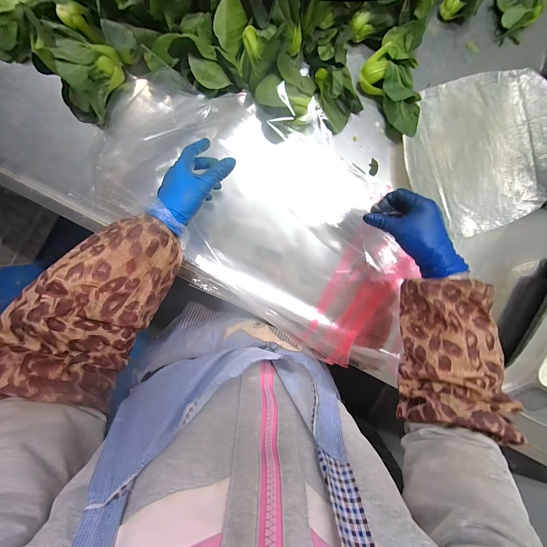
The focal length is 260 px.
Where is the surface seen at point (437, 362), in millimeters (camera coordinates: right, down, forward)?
(189, 103, 300)

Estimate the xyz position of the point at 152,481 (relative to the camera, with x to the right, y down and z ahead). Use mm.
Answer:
(-69, 118, 148)

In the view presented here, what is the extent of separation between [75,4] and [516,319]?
0.865 meters

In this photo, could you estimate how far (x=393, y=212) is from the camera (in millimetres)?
357

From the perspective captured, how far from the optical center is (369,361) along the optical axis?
1.530ft

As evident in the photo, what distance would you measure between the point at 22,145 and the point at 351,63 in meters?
0.544

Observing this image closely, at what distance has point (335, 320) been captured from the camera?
18.36 inches

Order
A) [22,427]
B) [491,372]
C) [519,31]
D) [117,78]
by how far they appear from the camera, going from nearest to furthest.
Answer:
[22,427], [491,372], [117,78], [519,31]

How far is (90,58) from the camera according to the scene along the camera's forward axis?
364 mm

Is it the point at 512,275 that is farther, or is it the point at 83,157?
the point at 512,275

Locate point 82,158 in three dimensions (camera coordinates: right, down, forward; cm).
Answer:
(-30.8, -18.5, 42.0)

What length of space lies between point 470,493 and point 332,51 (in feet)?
1.804

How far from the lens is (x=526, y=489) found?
0.728 meters

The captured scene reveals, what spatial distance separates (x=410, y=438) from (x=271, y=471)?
23.5 centimetres

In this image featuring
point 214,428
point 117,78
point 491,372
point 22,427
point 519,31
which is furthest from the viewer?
point 519,31

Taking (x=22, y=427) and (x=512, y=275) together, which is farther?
(x=512, y=275)

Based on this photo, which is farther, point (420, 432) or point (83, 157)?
point (83, 157)

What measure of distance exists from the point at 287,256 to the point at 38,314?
32.7 cm

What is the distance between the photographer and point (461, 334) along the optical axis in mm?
293

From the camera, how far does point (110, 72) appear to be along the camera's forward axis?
38.2 centimetres

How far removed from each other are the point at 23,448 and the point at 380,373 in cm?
45.7

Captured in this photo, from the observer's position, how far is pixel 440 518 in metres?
0.224

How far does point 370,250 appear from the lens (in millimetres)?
466
